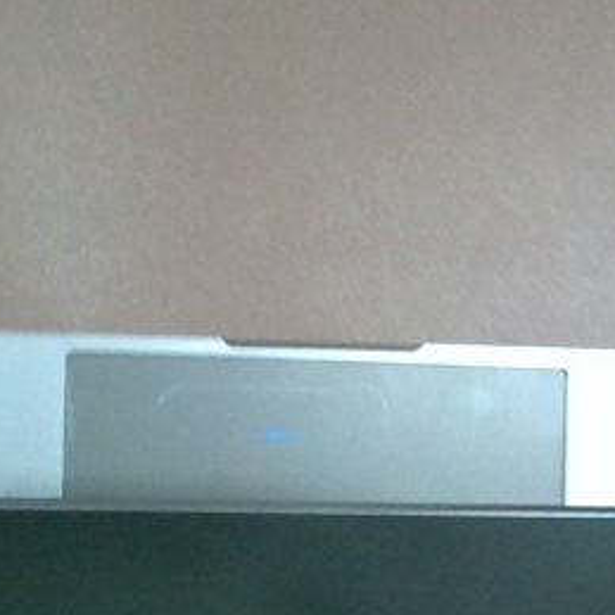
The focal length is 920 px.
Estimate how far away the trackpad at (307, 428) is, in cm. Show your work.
True span ≈ 13.4 cm
Edge pixels: (65, 428), (563, 428)
Span in the image = 563 − 65 = 498 px
Distance from the camera = focal length × true span / span in the image = 920 × 13.4 / 498 = 24.8 cm
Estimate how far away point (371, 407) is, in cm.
25.0
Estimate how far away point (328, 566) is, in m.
0.15
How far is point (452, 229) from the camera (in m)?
0.26
